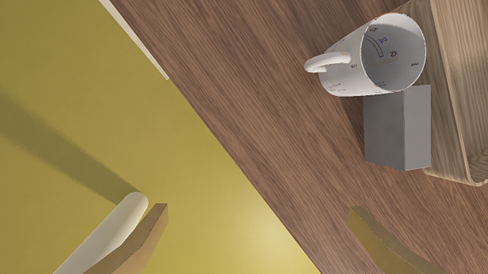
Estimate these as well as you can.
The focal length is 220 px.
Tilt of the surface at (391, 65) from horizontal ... 87°
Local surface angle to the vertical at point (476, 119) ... 90°
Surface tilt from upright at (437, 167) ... 0°
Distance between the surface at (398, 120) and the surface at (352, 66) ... 86mm
